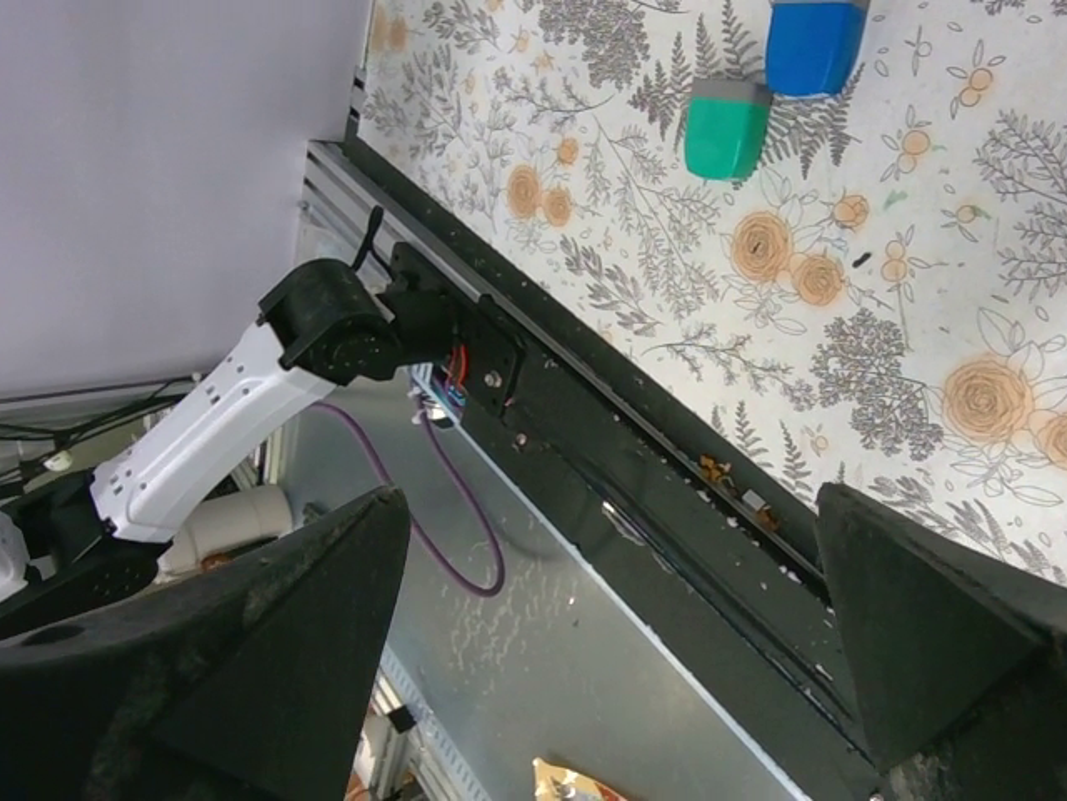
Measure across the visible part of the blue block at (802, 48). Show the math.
Physical size ≈ 4.4 cm
Edges: (767, 48), (859, 48)
Apparent size = 859 - 767 = 92 px
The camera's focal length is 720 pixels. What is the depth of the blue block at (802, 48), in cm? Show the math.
Distance from the camera = focal length * physical size / apparent size = 720 * 4.4 / 92 = 34.4 cm
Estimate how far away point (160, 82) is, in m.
0.654
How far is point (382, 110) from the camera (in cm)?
66.6
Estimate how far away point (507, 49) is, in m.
0.536
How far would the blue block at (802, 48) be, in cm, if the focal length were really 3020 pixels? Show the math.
Distance from the camera = focal length * physical size / apparent size = 3020 * 4.4 / 92 = 144.4 cm
